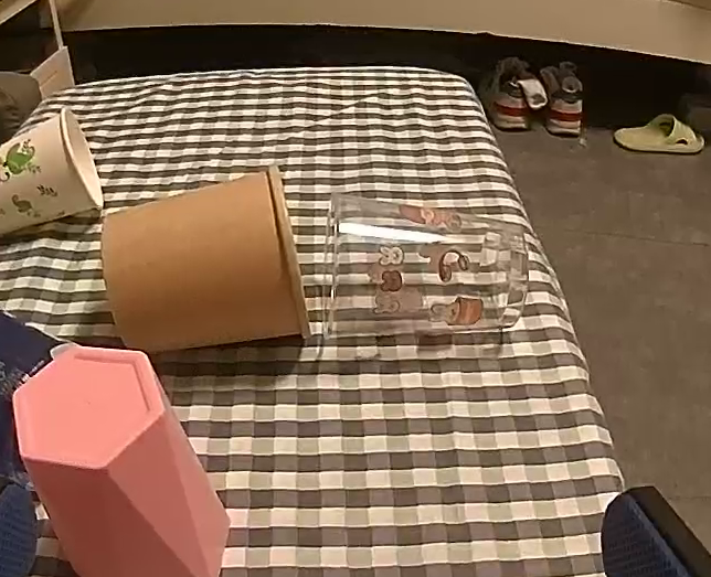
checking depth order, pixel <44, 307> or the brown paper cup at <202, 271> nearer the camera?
brown paper cup at <202, 271>
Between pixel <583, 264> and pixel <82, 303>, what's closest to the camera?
pixel <82, 303>
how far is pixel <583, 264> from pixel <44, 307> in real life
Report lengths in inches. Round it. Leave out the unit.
41
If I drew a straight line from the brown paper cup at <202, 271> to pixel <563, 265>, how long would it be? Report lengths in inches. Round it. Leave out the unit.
40
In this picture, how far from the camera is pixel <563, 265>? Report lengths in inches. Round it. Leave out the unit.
47
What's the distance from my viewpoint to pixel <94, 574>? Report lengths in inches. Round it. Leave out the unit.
8
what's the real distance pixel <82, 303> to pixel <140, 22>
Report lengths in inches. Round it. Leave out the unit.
51
